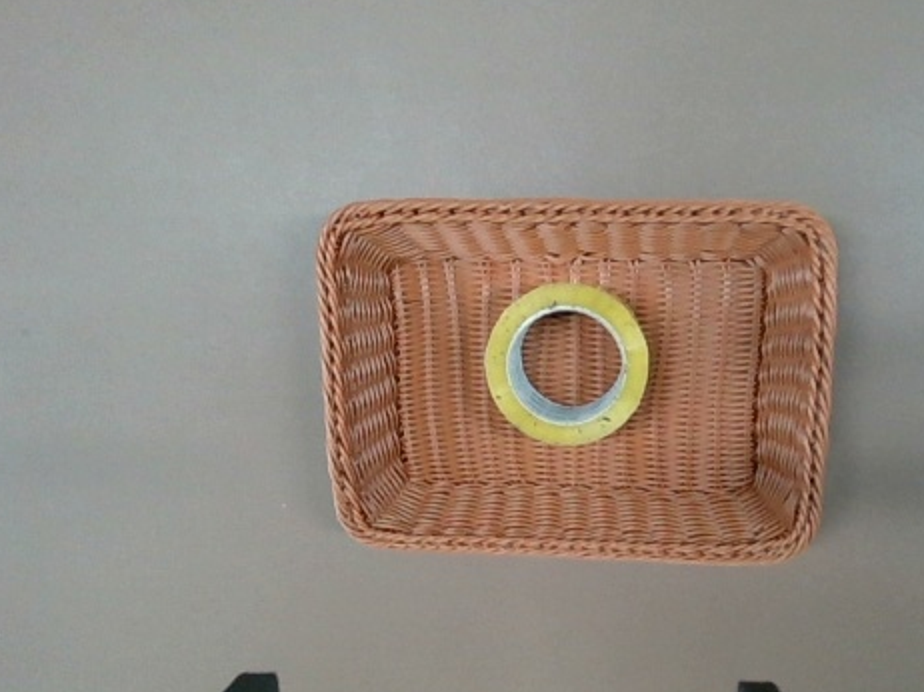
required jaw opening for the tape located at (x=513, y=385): 11.3 cm
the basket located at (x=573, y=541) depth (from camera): 55.4 cm
